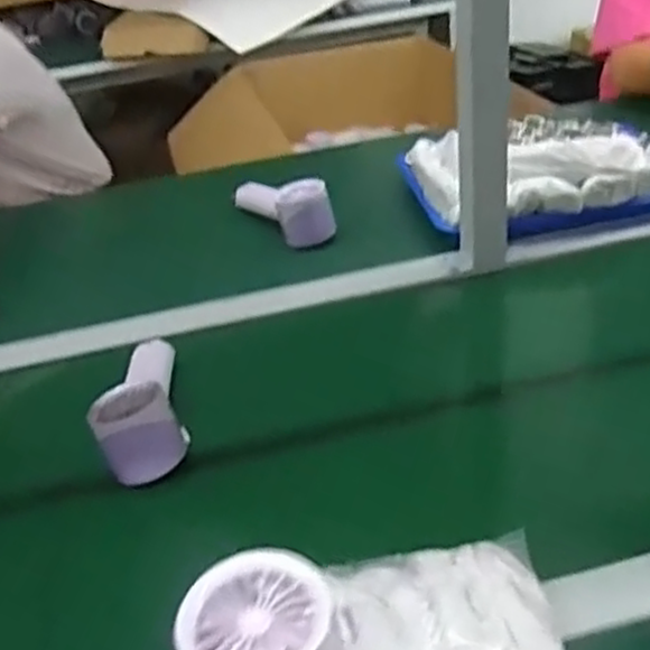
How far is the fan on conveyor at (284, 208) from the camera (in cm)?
101.8
